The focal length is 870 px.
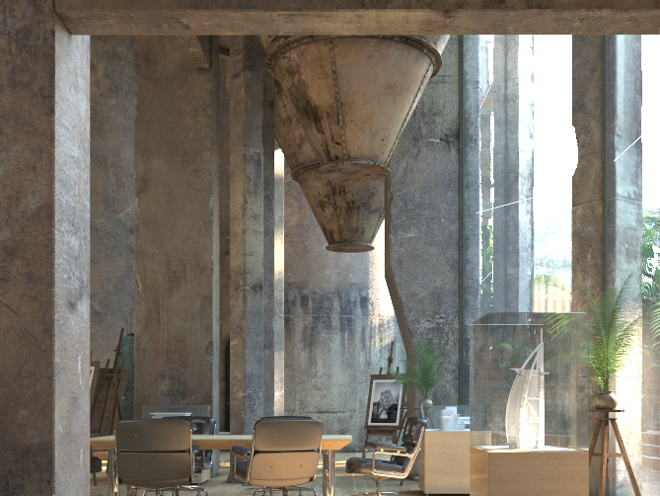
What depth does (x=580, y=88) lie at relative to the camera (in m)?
9.95

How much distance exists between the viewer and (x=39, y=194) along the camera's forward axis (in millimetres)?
5284

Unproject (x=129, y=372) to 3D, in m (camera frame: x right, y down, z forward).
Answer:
(-4.47, 2.76, 19.23)

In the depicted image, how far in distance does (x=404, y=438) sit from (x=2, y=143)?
4.66 m

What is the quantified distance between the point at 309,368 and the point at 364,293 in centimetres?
203

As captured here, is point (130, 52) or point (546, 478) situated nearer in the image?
point (546, 478)

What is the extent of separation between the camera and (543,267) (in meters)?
35.5

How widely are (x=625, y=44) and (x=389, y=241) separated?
1484 centimetres

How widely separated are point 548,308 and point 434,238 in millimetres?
17020

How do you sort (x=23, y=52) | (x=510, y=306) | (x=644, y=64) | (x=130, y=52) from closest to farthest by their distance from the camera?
(x=23, y=52)
(x=644, y=64)
(x=130, y=52)
(x=510, y=306)

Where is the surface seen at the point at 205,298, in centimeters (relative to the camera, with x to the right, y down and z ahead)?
(-173, 71, 1217)

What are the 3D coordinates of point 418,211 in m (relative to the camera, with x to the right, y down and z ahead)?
(1.19, -0.46, 11.82)

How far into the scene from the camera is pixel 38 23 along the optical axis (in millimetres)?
5467

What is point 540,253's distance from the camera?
35.6m

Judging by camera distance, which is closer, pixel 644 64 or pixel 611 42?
pixel 644 64

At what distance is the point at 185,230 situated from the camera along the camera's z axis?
40.5ft

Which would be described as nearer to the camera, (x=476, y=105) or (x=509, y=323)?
(x=476, y=105)

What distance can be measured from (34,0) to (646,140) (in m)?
10.1

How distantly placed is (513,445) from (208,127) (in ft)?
79.3

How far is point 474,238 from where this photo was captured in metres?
26.0

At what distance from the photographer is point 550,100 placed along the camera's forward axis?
16.1m

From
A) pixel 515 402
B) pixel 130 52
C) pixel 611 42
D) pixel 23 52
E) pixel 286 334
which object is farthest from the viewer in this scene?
pixel 515 402

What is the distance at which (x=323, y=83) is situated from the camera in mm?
9747
